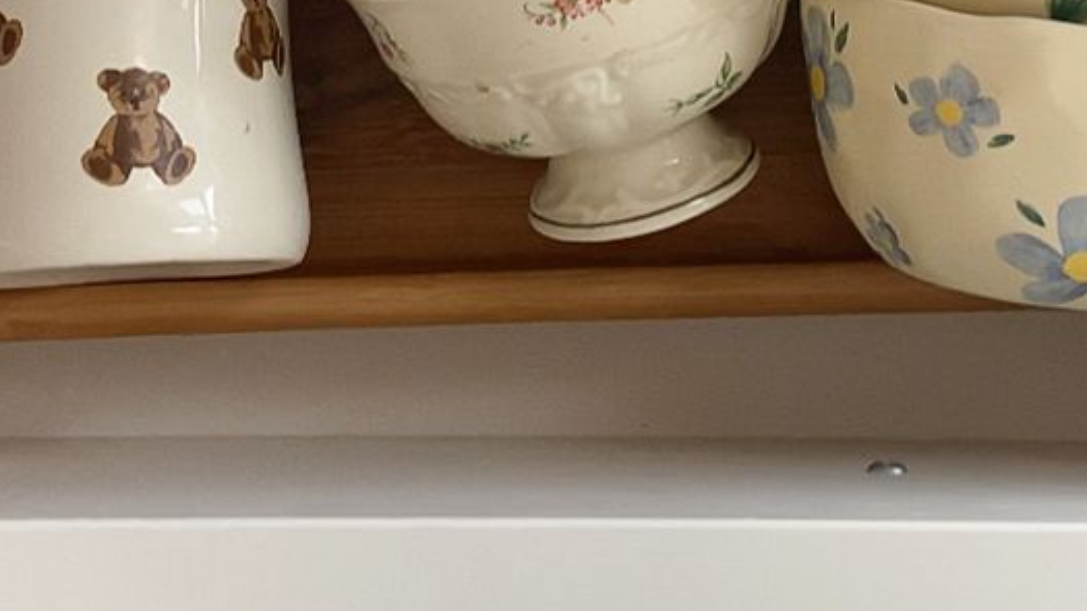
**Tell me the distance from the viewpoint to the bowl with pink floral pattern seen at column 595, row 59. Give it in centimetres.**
67.3 cm

